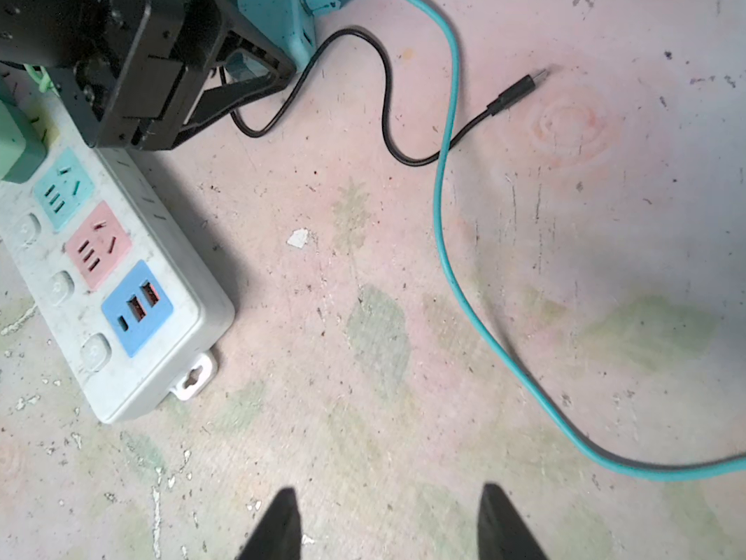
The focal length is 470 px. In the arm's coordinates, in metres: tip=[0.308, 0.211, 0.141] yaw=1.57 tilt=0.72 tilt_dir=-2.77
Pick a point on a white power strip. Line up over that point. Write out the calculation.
White power strip: at (130, 298)
Where the gripper would land: (463, 415)
Gap right in the image ≈ -0.161 m
Gap up in the image ≈ 0.051 m
Image right, in the arm's axes = (cos(yaw), sin(yaw)) = (cos(1.57), sin(1.57)) = (0.001, 1.000)
Image up, in the arm's axes = (-sin(yaw), cos(yaw)) = (-1.000, 0.001)
Move = gap right × image right + gap up × image up = -0.161 × (0.001, 1.000) + 0.051 × (-1.000, 0.001) = (-0.051, -0.161) m
Target = tip + move = (0.308, 0.211) + (-0.051, -0.161) = (0.257, 0.050) m
Length of the move = √((-0.051)² + (-0.161)²) = 0.169 m
Lined up to begin with (within 0.02 m)? 0.169 ≥ 0.02, so no
